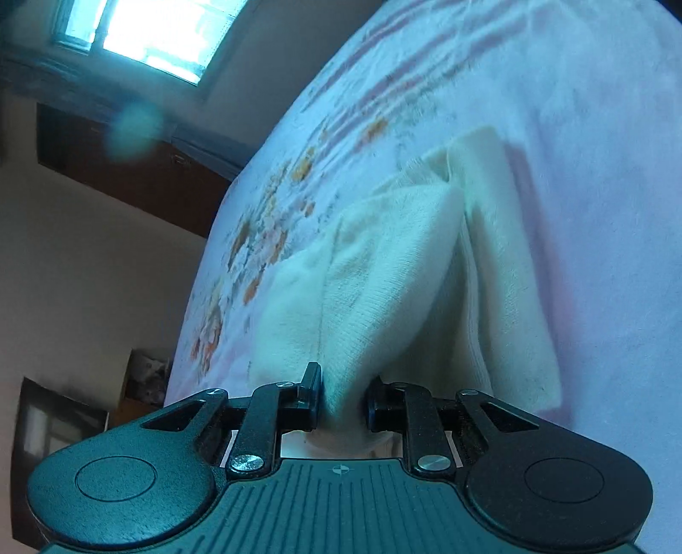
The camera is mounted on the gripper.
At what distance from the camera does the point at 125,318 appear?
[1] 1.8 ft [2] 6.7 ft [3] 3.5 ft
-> [2] 6.7 ft
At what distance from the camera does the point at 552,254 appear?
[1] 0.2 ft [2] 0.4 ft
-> [2] 0.4 ft
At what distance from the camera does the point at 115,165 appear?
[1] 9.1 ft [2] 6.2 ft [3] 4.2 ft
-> [2] 6.2 ft
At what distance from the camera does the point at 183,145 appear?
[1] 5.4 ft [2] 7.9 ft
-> [1] 5.4 ft
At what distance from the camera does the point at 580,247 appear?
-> 0.4 ft
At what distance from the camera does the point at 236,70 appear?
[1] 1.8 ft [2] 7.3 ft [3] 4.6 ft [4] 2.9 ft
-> [3] 4.6 ft
